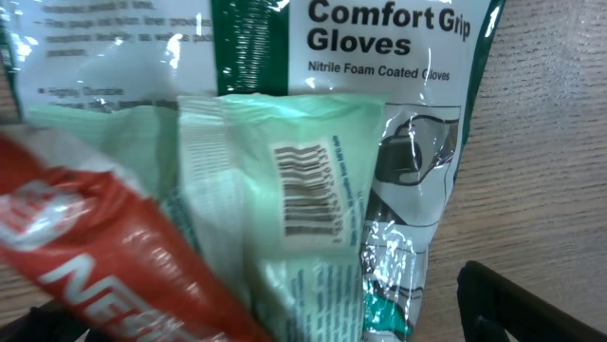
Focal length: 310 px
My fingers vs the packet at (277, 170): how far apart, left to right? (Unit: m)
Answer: left by 0.006 m
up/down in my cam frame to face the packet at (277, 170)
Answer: up
